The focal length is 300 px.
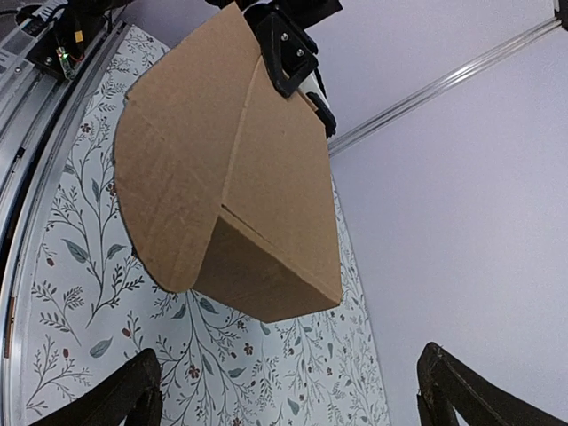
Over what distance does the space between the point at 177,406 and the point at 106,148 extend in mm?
319

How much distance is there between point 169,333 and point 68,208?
0.580ft

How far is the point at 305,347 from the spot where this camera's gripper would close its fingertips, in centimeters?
42.7

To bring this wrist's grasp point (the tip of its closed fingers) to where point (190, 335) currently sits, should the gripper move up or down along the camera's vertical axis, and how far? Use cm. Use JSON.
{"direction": "down", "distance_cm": 9.4}

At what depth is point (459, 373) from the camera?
0.231 ft

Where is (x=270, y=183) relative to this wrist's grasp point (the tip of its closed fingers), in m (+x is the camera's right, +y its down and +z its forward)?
(-0.008, -0.065, 0.044)

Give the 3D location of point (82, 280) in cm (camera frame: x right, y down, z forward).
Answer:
(-20.2, 7.0, 24.9)

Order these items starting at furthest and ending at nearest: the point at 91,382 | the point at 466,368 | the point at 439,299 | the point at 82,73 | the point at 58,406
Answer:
the point at 439,299 → the point at 82,73 → the point at 91,382 → the point at 58,406 → the point at 466,368

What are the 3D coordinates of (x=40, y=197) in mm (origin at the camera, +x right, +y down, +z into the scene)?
(-255, -14, 244)

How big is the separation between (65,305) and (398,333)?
2.244 feet

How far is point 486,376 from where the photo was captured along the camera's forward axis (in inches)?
19.21

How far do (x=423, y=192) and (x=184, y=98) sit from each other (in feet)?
2.50

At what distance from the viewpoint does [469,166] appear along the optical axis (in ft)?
2.22

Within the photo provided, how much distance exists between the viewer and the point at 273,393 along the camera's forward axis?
37.5 centimetres

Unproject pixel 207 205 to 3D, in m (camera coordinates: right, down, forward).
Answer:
(-0.025, -0.002, 0.095)

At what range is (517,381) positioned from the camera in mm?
438

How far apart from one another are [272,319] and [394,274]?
636mm

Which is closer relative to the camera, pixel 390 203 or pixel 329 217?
pixel 329 217

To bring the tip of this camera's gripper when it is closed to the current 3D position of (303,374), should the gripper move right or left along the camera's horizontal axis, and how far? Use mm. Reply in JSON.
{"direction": "right", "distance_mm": 28}

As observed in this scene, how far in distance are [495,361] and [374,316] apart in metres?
0.33

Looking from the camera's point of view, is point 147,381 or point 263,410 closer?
point 147,381

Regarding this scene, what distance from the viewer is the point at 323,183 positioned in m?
0.20

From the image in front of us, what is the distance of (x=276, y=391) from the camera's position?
1.249 ft

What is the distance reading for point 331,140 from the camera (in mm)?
969

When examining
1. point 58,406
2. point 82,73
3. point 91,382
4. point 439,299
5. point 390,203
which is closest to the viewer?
point 58,406

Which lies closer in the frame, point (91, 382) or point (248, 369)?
point (91, 382)

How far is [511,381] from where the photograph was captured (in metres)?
0.45
